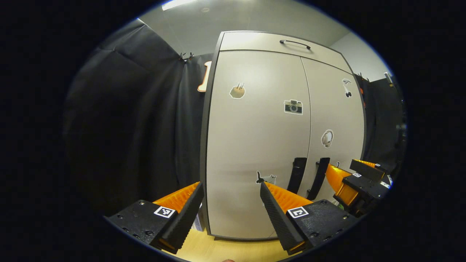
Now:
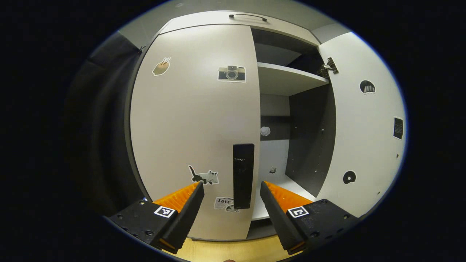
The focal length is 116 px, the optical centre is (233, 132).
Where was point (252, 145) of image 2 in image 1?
[305, 159]
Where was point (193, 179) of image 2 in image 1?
[257, 181]
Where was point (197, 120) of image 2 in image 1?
[269, 140]
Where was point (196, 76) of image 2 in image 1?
[269, 106]
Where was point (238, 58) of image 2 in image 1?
[296, 93]
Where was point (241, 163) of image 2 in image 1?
[297, 169]
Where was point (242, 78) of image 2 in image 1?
[300, 112]
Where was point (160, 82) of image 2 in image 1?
[238, 105]
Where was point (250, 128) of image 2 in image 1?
[302, 147]
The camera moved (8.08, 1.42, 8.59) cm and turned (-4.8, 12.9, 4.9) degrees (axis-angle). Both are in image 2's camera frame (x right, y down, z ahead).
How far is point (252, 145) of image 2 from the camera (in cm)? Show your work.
Match in image 1: (305, 159)
Lens distortion: too large to triangulate
Depth ≈ 15.2 cm
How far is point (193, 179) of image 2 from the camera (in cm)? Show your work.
Match in image 1: (257, 181)
Lens distortion: too large to triangulate
Depth ≈ 18.7 cm
